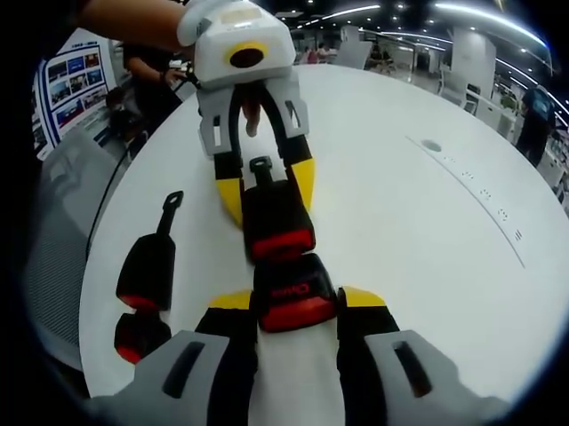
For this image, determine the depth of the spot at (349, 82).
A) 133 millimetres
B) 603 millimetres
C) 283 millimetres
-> B
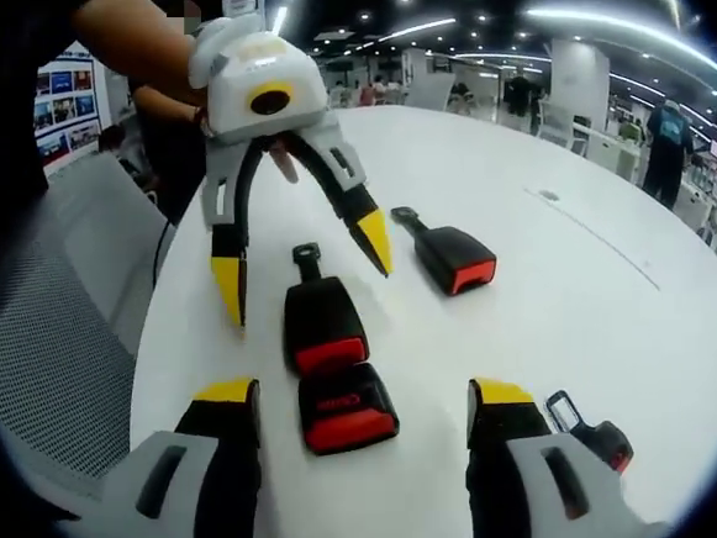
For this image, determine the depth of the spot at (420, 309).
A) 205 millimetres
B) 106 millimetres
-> A
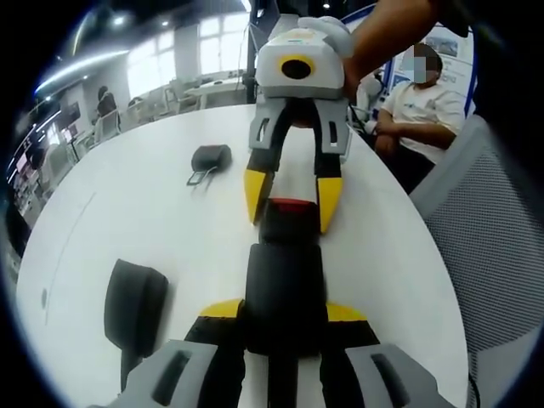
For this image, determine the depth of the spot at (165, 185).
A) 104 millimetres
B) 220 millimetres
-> B
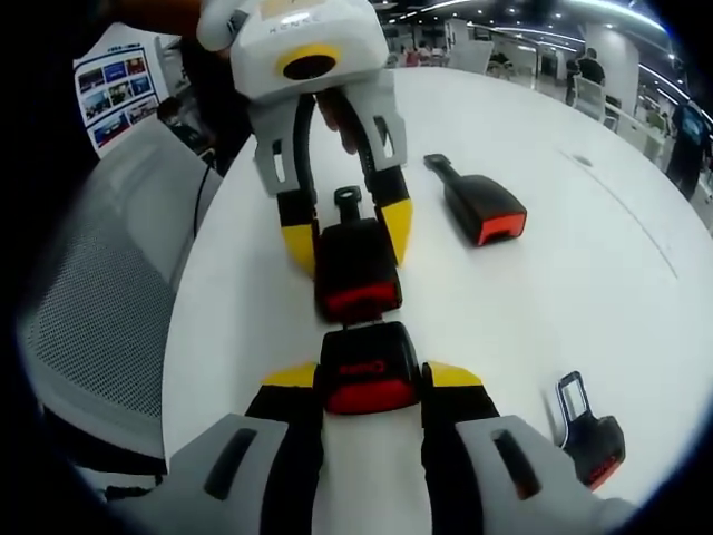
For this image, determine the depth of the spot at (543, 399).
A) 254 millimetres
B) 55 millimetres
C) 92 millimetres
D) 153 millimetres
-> C
